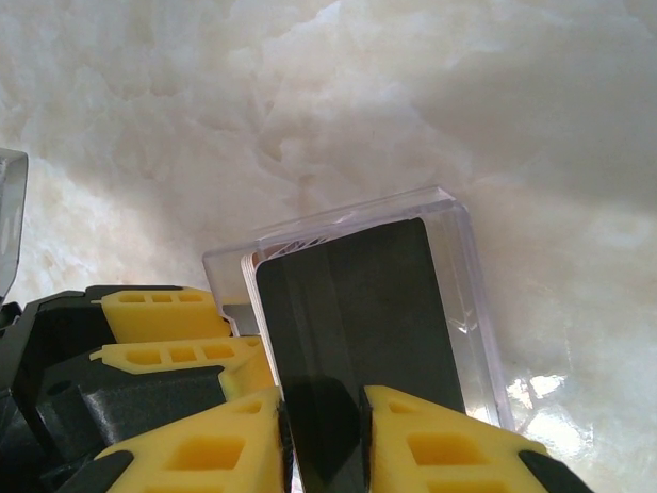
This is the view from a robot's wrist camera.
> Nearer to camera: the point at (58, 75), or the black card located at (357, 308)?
black card located at (357, 308)
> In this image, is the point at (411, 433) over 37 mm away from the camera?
yes
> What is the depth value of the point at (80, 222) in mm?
272
